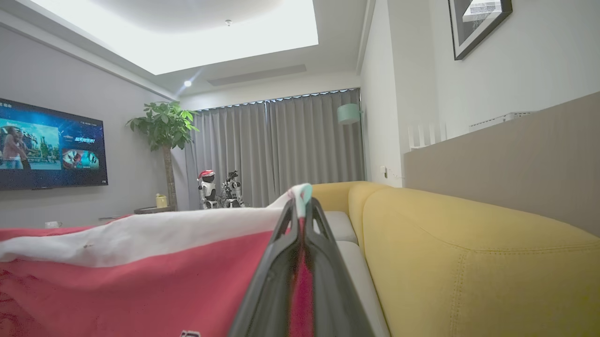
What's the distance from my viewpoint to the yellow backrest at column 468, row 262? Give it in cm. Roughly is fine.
35 centimetres.
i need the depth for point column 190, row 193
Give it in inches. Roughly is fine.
157 inches.
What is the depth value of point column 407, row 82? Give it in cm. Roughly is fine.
159 centimetres.
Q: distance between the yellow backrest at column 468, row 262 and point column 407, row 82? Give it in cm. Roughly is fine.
158 centimetres.
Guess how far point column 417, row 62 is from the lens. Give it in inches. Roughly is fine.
62 inches.
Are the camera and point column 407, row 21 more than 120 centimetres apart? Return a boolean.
True
